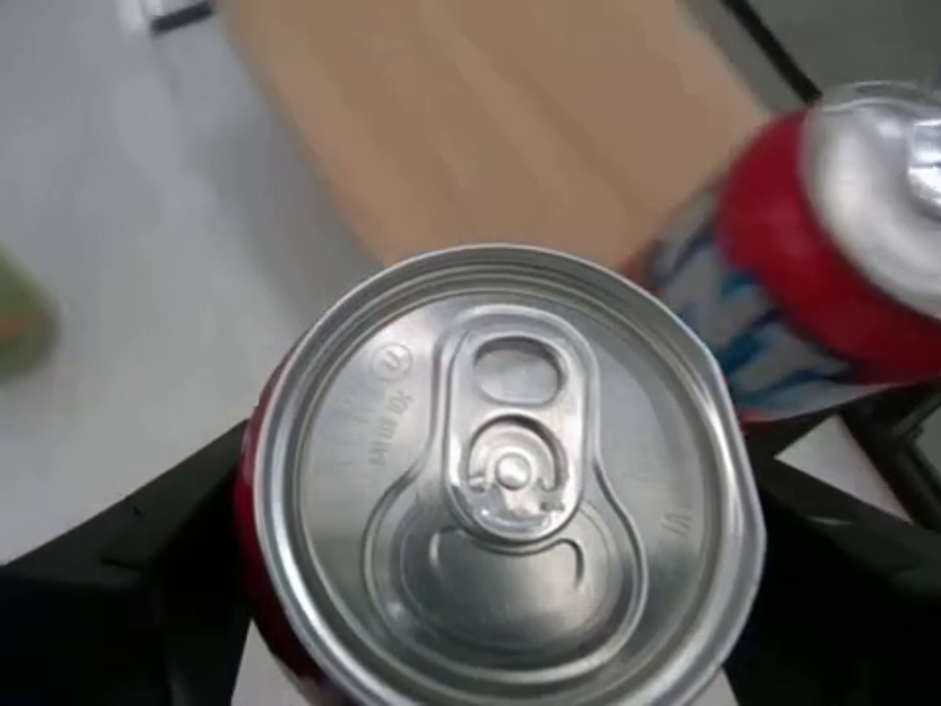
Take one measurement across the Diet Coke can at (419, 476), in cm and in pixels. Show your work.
Physical span: about 5.9 cm
Endpoints: (240, 476), (749, 476)
Apparent span = 749 - 240 = 509 px
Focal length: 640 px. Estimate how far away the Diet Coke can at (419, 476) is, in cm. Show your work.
Distance from the camera = focal length * physical span / apparent span = 640 * 5.9 / 509 = 7.4 cm
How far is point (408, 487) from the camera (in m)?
0.072
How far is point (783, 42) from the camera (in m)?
1.671
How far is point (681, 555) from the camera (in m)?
0.069
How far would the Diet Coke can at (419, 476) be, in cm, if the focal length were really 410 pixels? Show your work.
Distance from the camera = focal length * physical span / apparent span = 410 * 5.9 / 509 = 4.8 cm
